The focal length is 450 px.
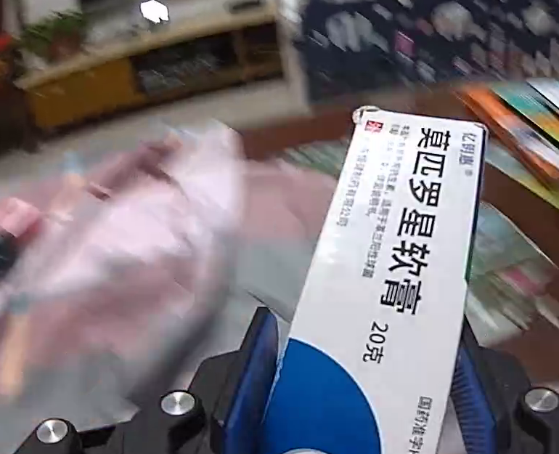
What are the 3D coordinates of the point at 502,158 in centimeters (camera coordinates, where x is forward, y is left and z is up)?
(45.8, -25.1, 7.7)

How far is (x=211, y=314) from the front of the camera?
340 mm

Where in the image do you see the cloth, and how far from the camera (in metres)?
(115,256), 0.426 metres

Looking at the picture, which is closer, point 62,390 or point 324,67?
point 62,390

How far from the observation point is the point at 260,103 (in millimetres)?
2115

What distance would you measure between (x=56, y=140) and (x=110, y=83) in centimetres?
49.1

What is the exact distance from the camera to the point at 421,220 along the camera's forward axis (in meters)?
0.113

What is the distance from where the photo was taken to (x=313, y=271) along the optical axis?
11.3 cm

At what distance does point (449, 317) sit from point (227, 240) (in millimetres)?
322

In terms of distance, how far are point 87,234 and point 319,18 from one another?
1174 mm

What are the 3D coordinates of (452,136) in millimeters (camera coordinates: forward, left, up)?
(124, -51, 27)

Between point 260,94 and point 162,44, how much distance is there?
593mm

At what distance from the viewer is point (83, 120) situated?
91.17 inches

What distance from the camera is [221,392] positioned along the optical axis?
86mm

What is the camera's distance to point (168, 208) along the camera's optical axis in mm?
486

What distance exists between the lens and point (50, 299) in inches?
15.41

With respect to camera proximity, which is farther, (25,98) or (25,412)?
(25,98)

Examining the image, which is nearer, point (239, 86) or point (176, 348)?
point (176, 348)
